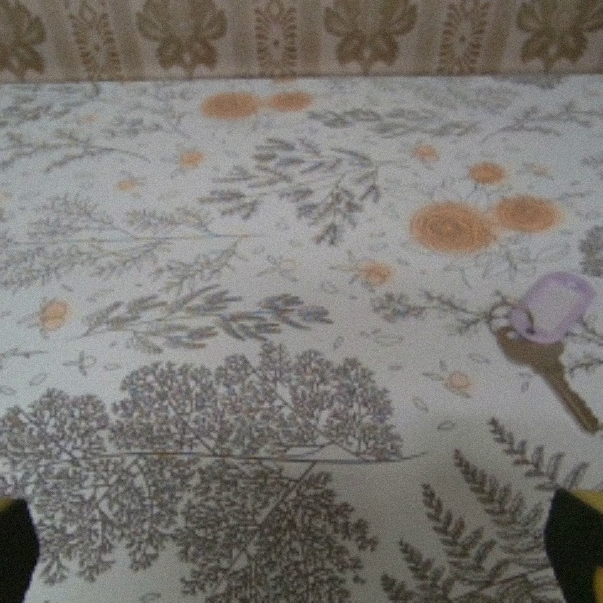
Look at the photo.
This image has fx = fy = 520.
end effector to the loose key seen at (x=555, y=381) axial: 4 inches.
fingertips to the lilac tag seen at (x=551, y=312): 7 inches.
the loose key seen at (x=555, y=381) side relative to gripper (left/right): Right.
